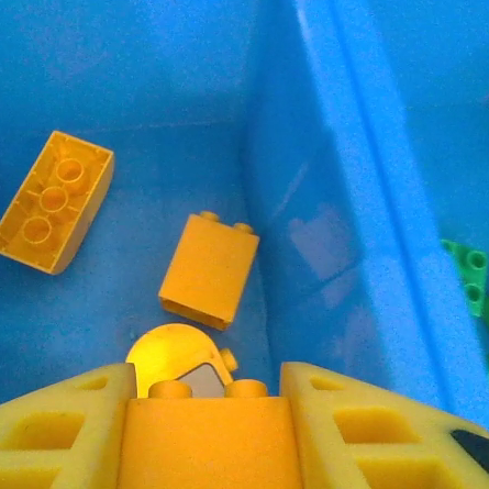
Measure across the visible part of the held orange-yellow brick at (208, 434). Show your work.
Physical span ≈ 2.8 cm
Opposite edges: (123, 434), (293, 434)
Span in the image = 293 - 123 = 170 px
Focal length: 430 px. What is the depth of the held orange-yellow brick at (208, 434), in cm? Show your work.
Distance = focal length · physical span / span in the image = 430 · 2.8 / 170 = 7.1 cm
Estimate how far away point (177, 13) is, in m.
0.174
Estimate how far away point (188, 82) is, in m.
0.211
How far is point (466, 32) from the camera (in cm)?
20.0
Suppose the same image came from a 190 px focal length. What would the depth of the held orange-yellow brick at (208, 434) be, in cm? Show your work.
Distance = focal length · physical span / span in the image = 190 · 2.8 / 170 = 3.1 cm
